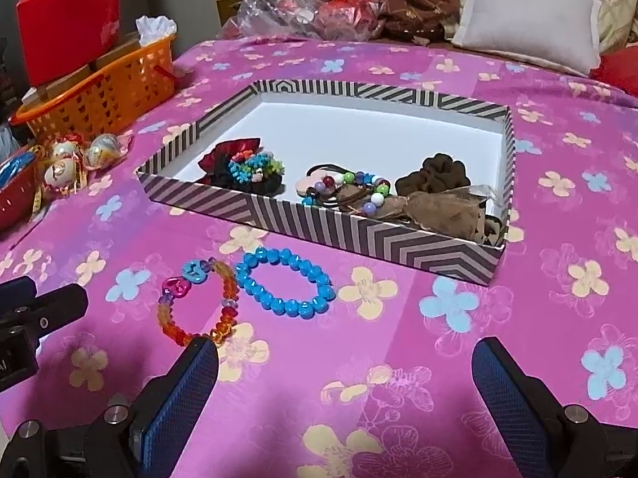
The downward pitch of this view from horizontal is 45°.
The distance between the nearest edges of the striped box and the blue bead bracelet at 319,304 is 14 millimeters.
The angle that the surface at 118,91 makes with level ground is 82°.
